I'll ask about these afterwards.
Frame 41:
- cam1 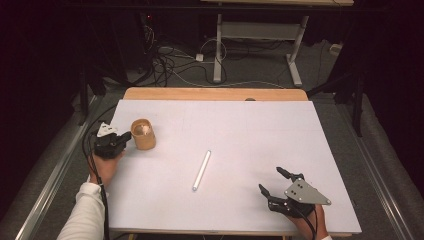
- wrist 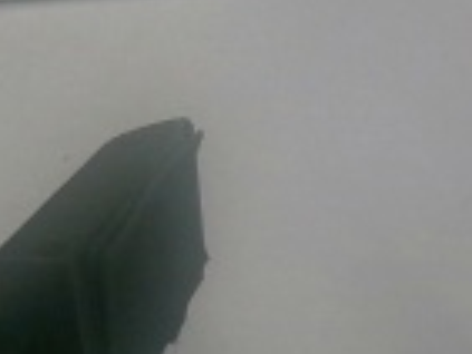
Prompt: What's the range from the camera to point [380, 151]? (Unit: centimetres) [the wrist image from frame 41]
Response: About 22.8 cm

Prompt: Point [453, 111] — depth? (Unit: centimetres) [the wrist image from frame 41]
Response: About 24.9 cm

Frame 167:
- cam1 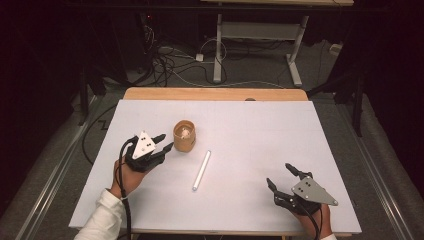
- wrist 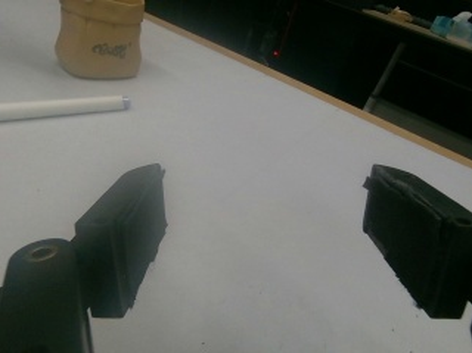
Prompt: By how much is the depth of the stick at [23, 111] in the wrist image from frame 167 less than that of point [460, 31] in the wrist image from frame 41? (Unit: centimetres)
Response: 4.8 cm

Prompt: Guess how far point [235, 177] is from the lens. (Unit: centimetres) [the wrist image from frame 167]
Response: About 25.3 cm

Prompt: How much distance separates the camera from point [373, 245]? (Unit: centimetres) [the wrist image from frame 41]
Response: About 19.7 cm

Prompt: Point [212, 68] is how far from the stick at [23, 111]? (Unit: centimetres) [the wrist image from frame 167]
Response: About 25.9 cm

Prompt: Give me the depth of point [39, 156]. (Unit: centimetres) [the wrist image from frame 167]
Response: About 21.8 cm

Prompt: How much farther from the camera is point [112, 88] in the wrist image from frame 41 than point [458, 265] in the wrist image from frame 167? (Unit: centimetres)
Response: 16.8 cm

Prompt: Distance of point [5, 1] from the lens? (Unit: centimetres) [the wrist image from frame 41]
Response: About 26.8 cm

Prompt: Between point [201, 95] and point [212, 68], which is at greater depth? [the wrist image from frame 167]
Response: Point [212, 68]

